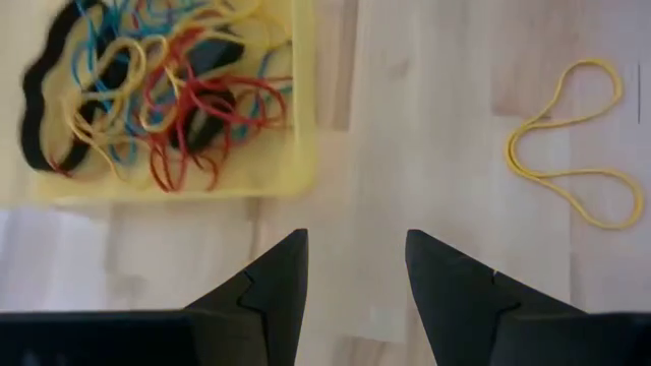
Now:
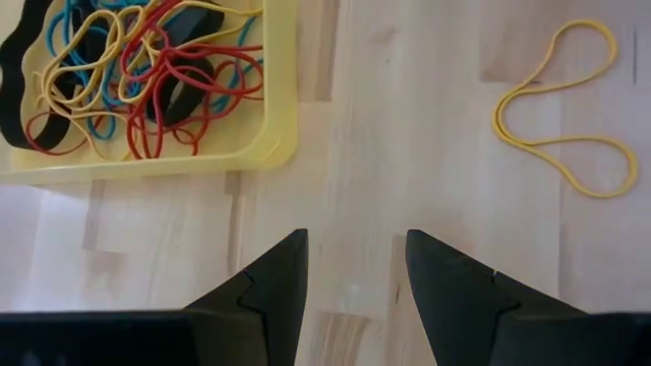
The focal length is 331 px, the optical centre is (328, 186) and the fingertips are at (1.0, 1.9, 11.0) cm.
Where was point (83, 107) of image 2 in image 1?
[106, 133]
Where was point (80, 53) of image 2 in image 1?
[104, 81]
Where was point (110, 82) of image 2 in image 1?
[132, 109]
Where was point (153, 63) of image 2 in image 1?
[176, 94]
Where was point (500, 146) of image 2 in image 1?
[512, 178]
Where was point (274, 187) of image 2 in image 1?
[294, 214]
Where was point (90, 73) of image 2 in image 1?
[112, 100]
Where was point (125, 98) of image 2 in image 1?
[148, 125]
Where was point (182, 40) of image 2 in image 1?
[204, 70]
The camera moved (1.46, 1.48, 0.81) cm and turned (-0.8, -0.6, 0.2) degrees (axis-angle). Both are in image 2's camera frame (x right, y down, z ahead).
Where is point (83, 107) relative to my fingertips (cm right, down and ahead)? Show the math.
In image 1: (106, 133)
Lens distortion: small
Without the rotation = (106, 133) rotated by (0.8, 0.6, -0.2) degrees = (110, 129)
Disparity in x = 110 - 83 = 27 px
Pixels from centre = 110 - 328 = -218 px
Depth = (focal length × move right - pixels from centre × move ahead) / disparity = (331 × 1.46 - (-218) × 0.81) / 27 = (483.26 - (-176.58)) / 27 = 659.84 / 27 = 24.4 cm
Right of the camera ≈ -18.3 cm
Down from the camera ≈ -5.9 cm
From the fingertips = (right, down, depth) - fingertips = (-18.3, -5.9, 24.4) - (1.0, 1.9, 11.0) = (-19.3, -7.8, 13.4) cm
Would closing now pinch that exact spot? no
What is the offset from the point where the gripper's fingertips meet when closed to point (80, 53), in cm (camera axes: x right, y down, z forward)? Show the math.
In image 1: (104, 81)
Lens distortion: small
Without the rotation = (104, 81) rotated by (0.8, 0.6, -0.2) degrees = (108, 77)
Disparity in x = 108 - 80 = 28 px
Pixels from centre = 108 - 328 = -220 px
Depth = (focal length × move right - pixels from centre × move ahead) / disparity = (331 × 1.46 - (-220) × 0.81) / 28 = (483.26 - (-178.2)) / 28 = 661.46 / 28 = 23.6 cm
Right of the camera ≈ -17.9 cm
Down from the camera ≈ -9.6 cm
From the fingertips = (right, down, depth) - fingertips = (-17.9, -9.6, 23.6) - (1.0, 1.9, 11.0) = (-18.9, -11.5, 12.6) cm
Would closing now pinch that exact spot? no
